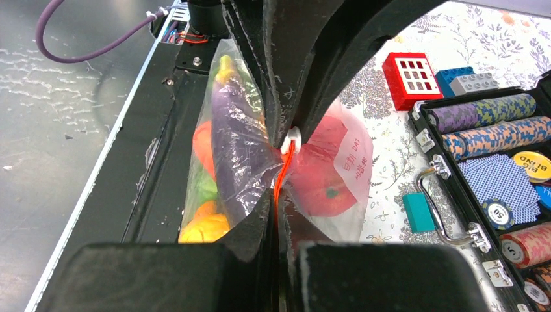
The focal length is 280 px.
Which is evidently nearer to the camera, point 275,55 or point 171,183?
point 275,55

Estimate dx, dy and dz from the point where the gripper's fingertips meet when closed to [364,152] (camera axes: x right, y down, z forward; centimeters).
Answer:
(6.3, -2.3, 5.1)

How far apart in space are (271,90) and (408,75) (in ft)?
1.33

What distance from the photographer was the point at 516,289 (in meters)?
0.31

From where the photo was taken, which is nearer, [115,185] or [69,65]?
[115,185]

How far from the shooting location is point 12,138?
0.36 metres

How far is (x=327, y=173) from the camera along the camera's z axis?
0.593 ft

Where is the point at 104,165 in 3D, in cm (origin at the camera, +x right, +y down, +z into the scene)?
(-22.4, 0.8, 36.0)

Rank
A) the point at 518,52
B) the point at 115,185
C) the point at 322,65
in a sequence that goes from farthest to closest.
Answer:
1. the point at 518,52
2. the point at 115,185
3. the point at 322,65

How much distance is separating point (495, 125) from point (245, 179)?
41.3 centimetres

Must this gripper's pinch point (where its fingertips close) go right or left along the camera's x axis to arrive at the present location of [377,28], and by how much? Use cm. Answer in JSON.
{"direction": "right", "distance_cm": 3.3}

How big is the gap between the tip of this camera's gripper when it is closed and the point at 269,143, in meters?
0.03

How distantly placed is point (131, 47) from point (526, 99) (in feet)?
2.05

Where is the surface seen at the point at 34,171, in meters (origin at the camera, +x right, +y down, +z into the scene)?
(-0.306, 0.015, 0.349)

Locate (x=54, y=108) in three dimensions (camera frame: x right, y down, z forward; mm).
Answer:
(-314, -72, 390)

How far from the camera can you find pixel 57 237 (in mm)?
318

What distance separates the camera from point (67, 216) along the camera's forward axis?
32.9 cm

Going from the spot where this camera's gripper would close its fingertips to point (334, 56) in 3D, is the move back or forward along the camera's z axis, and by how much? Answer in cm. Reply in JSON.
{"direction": "back", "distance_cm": 4.7}

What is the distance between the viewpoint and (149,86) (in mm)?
421

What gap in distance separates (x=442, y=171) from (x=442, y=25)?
14.10 inches

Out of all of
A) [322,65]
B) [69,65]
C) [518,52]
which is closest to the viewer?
[322,65]

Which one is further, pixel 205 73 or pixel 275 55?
pixel 205 73

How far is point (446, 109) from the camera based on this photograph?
39.9 centimetres

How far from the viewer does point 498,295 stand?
337 mm

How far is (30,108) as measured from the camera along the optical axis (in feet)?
1.27

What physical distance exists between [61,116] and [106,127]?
0.217 feet

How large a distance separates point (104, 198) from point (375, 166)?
1.176 feet
